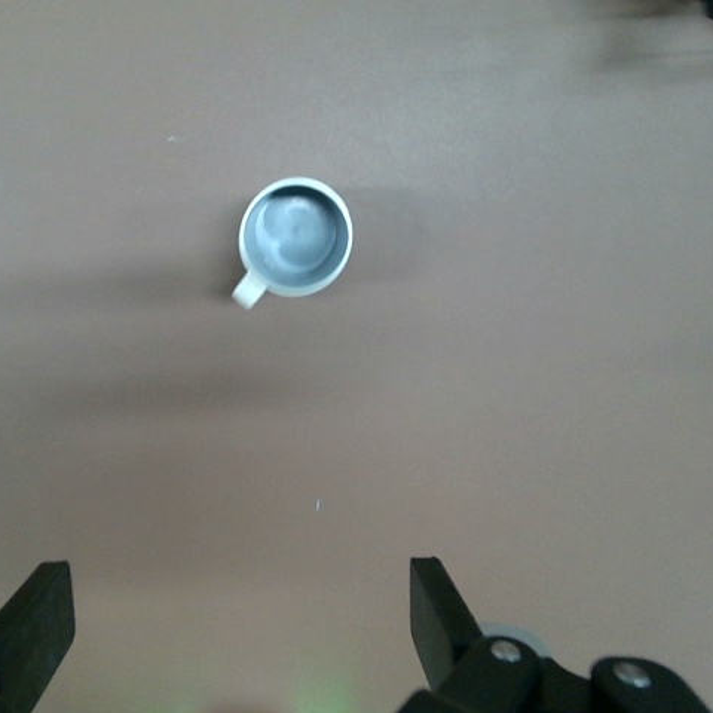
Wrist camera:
**Is the cup positioned less than 8 inches from the arm's fingertips? Write 1 for yes and 0 for no.**
0

